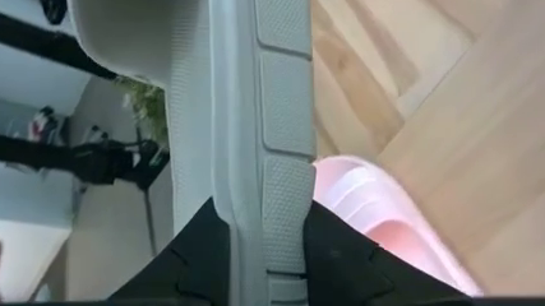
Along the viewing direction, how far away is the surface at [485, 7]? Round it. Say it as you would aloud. sixteen inches
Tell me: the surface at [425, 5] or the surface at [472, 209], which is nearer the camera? the surface at [472, 209]
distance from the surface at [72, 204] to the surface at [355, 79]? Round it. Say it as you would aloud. one hundred fifty-one inches
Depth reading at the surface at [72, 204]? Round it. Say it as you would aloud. one hundred forty-seven inches
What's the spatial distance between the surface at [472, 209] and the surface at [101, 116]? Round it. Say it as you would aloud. one hundred forty-nine inches
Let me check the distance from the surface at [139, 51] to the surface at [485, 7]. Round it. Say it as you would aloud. fifteen inches
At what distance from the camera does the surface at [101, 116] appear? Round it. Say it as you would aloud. one hundred forty-five inches
